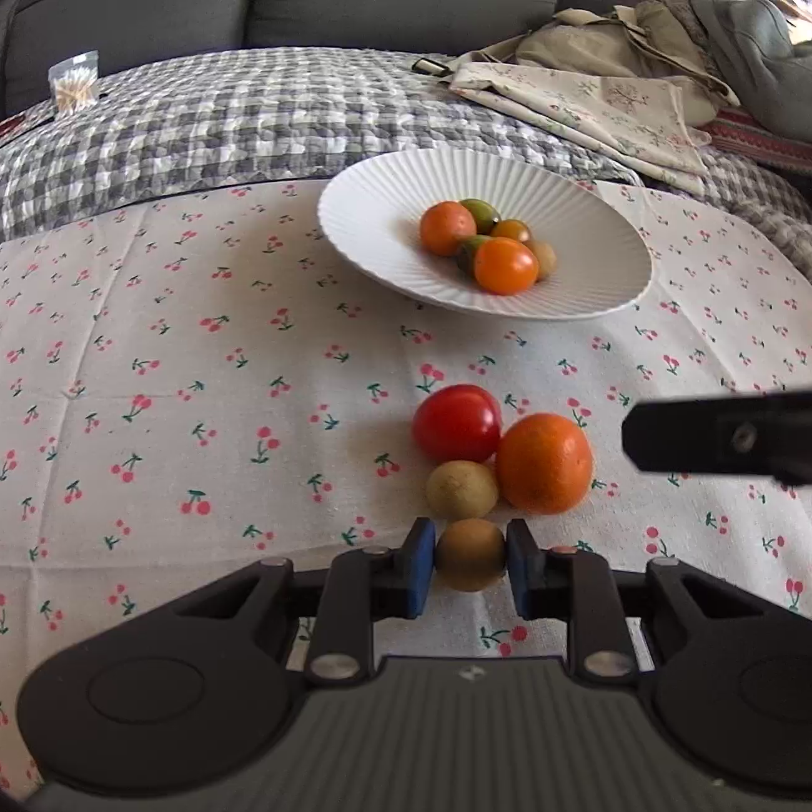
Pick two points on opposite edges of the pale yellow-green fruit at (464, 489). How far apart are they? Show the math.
Real span ≈ 2.8 cm
Endpoints: (426, 495), (497, 485)
Span in the image = √((497 − 426)² + (495 − 485)²) = 72 px
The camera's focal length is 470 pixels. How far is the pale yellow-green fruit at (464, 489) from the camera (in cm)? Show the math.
Distance from the camera = focal length × real span / span in the image = 470 × 2.8 / 72 = 18.3 cm
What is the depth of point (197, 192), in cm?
30.7
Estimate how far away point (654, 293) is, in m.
0.32
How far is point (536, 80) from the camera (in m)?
0.50
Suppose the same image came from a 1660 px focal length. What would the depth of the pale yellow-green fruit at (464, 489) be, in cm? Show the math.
Distance from the camera = focal length × real span / span in the image = 1660 × 2.8 / 72 = 64.6 cm
